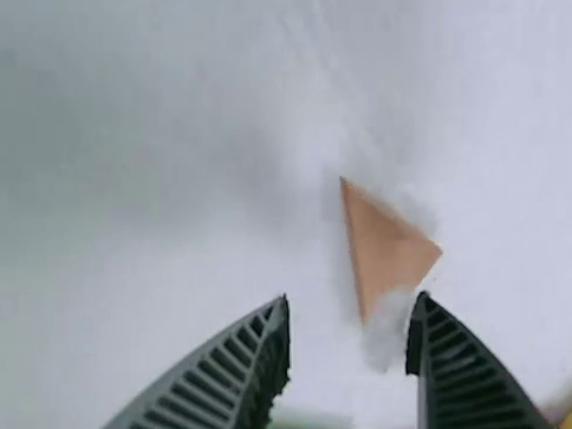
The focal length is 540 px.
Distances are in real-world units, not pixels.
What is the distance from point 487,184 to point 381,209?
28 mm

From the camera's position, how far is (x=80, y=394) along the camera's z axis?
5.93 inches

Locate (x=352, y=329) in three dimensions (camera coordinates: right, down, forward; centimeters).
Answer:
(1.8, 3.2, 14.7)

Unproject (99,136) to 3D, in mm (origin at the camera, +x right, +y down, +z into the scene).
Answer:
(-45, -19, 131)

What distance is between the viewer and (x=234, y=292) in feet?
0.47

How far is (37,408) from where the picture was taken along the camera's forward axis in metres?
0.15

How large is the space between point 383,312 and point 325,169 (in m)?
0.04

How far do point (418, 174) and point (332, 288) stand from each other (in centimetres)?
3.8

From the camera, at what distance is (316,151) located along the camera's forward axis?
0.439 feet

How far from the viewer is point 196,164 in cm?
13.4

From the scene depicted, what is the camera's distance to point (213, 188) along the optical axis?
5.33 inches

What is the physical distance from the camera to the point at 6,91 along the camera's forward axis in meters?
0.13

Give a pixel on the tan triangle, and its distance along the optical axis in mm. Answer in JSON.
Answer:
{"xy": [385, 247], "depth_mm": 139}

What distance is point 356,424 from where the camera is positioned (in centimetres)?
15.7

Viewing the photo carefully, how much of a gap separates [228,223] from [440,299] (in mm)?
61
